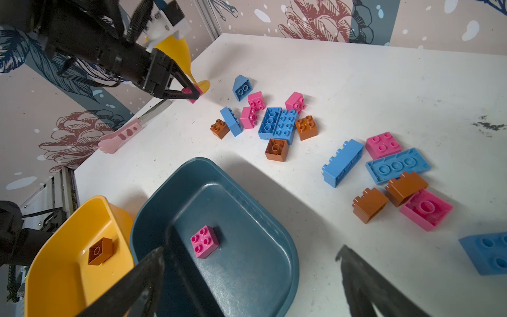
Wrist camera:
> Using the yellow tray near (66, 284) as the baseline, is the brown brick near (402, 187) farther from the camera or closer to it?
closer
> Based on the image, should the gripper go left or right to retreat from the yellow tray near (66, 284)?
right
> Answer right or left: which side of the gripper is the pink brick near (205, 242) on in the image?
left
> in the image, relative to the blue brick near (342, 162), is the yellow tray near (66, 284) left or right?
left
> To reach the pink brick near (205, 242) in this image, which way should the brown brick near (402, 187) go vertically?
down
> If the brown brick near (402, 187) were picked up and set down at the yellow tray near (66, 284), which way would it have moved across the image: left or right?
left
